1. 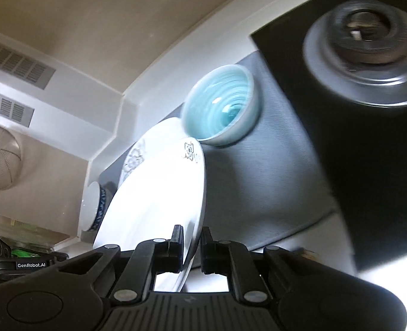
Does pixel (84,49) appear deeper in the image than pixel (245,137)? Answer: yes
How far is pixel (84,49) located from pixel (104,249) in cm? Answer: Close to 52.8 centimetres.
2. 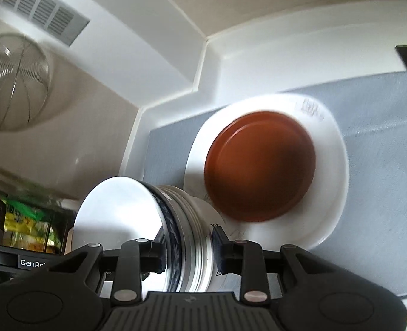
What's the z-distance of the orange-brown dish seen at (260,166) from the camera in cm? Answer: The depth is 28.1 centimetres.
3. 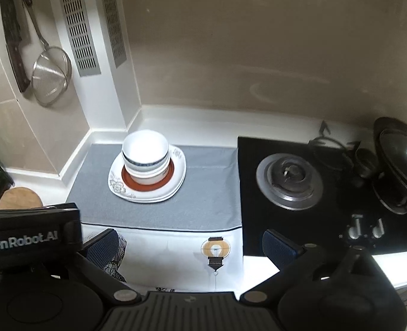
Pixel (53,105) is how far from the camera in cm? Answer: It's about 50.8 centimetres away.
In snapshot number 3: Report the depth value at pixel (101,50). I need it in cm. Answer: Looks like 51.2 centimetres.
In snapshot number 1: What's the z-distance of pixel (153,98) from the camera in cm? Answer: Looks like 53.8 centimetres.
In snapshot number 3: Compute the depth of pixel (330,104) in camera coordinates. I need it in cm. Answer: I'd estimate 69.2 centimetres.
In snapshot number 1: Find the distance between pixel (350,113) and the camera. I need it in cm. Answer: Close to 20.0 centimetres.
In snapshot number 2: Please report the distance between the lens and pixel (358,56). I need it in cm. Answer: About 26.1 centimetres.
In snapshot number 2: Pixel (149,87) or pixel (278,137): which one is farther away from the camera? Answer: Looks like pixel (149,87).
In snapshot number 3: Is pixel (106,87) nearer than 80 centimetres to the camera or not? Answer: yes
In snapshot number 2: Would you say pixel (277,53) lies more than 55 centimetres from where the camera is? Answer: no
